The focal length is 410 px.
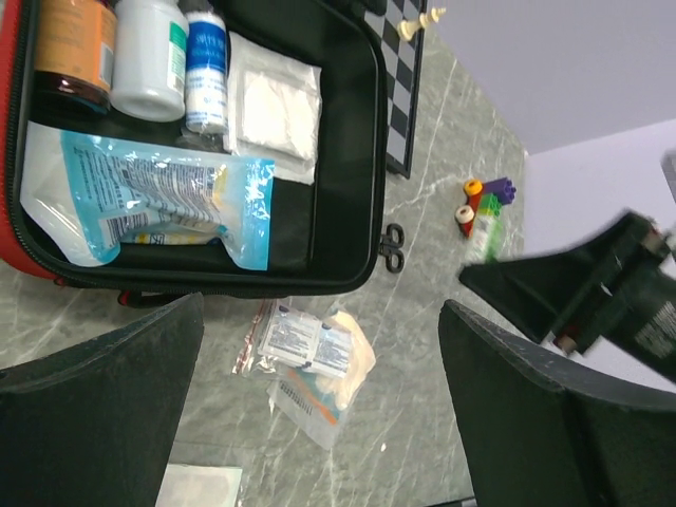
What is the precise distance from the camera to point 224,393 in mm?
338

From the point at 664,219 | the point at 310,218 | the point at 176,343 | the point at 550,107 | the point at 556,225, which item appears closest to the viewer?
the point at 176,343

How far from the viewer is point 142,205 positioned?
258mm

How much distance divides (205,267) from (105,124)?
0.12 m

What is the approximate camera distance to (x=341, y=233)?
1.223ft

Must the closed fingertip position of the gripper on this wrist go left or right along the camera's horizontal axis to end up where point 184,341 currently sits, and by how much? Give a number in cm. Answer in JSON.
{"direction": "left", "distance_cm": 4.3}

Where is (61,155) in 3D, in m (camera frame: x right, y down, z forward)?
(-0.167, -0.061, 0.249)

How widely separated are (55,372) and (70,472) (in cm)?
1.9

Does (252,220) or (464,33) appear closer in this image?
(252,220)

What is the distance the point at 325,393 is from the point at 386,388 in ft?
0.36

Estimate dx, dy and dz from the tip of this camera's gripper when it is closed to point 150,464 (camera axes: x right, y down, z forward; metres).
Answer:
(-0.043, 0.037, -0.041)

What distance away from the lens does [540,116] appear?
0.84 metres

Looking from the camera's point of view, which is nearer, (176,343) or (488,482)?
(488,482)

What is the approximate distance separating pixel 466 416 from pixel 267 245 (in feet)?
0.79

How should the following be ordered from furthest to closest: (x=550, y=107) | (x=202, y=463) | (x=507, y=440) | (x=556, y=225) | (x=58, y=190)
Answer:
(x=556, y=225), (x=550, y=107), (x=202, y=463), (x=58, y=190), (x=507, y=440)

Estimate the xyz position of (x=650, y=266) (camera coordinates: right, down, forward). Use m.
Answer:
(0.184, 0.006, 0.240)

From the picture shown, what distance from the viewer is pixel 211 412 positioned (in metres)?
0.33

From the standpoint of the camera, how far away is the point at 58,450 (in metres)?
0.07

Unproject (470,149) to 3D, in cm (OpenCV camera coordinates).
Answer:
(23.6, -18.8, 72.5)

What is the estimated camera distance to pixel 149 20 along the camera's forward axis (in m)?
0.26

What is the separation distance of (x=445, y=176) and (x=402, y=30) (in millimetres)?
219

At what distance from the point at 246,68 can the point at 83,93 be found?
14.4cm

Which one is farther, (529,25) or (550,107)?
(550,107)

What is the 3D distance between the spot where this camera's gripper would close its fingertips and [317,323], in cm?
25.5

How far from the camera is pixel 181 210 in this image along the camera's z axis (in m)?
0.28

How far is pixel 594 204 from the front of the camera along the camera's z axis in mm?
834

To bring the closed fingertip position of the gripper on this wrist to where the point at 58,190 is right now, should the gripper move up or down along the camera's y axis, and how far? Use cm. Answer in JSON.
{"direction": "up", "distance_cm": 5.6}
